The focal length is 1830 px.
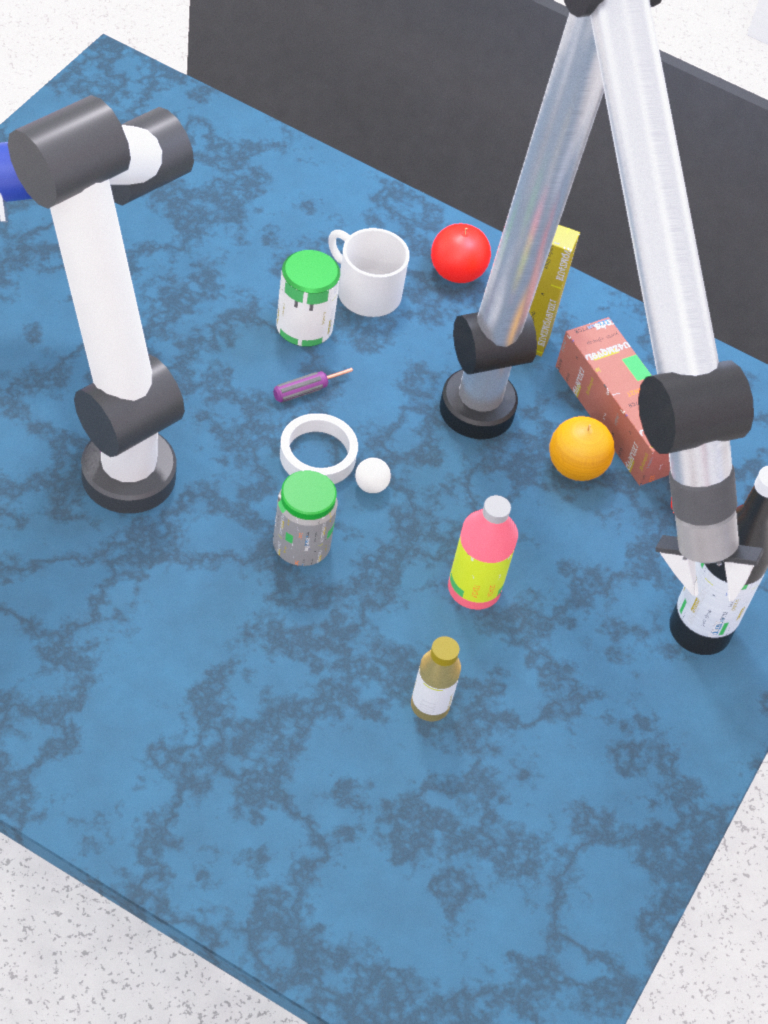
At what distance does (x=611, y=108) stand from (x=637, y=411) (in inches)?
24.78

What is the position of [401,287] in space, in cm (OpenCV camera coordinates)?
(2.3, -29.5, 240.4)

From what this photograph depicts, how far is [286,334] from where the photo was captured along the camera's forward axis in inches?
92.94

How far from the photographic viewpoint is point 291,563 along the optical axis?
2163 millimetres

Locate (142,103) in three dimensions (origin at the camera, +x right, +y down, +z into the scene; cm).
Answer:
(-34.4, -58.2, 260.4)

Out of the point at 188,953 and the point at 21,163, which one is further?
the point at 188,953

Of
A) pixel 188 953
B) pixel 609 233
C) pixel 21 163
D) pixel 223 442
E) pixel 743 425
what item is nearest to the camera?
pixel 743 425

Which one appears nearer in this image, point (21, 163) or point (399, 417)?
point (21, 163)

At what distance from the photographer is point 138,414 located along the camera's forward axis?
206.6cm

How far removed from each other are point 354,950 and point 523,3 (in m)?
1.37

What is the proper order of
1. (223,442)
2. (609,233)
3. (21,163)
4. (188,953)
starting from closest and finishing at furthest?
(21,163), (223,442), (188,953), (609,233)

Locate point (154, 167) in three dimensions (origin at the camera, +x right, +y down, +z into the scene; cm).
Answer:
(-26.7, -40.1, 212.7)

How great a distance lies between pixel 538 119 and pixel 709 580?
54.9 centimetres

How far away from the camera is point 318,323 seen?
2335 mm

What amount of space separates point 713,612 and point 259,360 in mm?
671

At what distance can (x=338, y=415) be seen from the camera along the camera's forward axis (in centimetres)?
231.1

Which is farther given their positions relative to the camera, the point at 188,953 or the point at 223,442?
the point at 188,953

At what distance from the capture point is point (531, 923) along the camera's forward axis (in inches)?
76.26

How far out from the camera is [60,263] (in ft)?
7.90

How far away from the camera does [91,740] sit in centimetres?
200.3

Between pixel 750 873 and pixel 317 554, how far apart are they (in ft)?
3.32

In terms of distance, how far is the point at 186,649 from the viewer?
6.839 ft

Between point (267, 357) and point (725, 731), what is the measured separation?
74.9 cm
